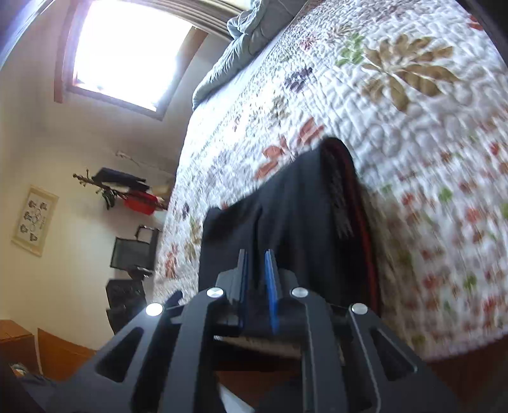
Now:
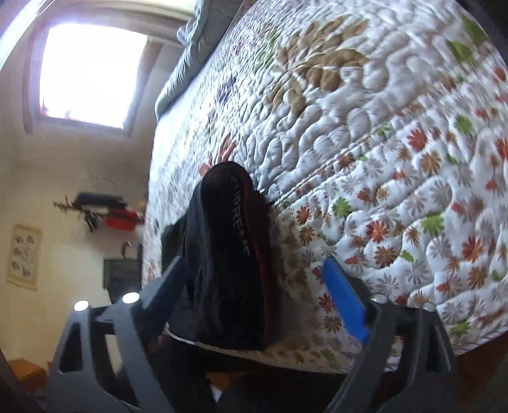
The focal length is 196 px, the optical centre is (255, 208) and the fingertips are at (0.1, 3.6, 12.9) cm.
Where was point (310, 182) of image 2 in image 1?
[415, 171]
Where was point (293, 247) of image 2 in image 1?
[396, 231]
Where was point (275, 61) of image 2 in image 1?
[366, 60]
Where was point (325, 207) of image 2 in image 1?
[430, 194]
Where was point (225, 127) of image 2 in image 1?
[305, 112]
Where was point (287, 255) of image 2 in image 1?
[388, 238]
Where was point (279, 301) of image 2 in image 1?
[379, 284]
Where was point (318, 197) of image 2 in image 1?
[423, 185]
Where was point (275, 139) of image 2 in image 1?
[378, 128]
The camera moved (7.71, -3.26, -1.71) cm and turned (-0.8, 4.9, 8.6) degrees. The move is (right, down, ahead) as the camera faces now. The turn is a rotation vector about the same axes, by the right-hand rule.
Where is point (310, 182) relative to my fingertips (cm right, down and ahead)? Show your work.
Same point in image 1: (415, 171)
Lens distortion: too large to triangulate
Estimated depth ≈ 15.1 cm
Right of the camera ≈ 4.4 cm
Down from the camera ≈ -2.1 cm
From the fingertips = (right, down, depth) - fingertips = (4.4, -2.1, 15.1) - (0.1, 3.6, 12.9) = (4.3, -5.7, 2.2) cm
If I closed now, would that point be between the fingertips? no
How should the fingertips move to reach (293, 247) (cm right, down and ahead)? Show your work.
Same point in image 1: (396, 231)
Lens distortion: too large to triangulate
Estimated depth ≈ 15.8 cm
Right of the camera ≈ 3.1 cm
Down from the camera ≈ 3.3 cm
From the fingertips = (right, down, depth) - fingertips = (3.1, 3.3, 15.8) - (0.1, 3.6, 12.9) = (3.0, -0.3, 2.9) cm
If I closed now, would that point be between the fingertips? no
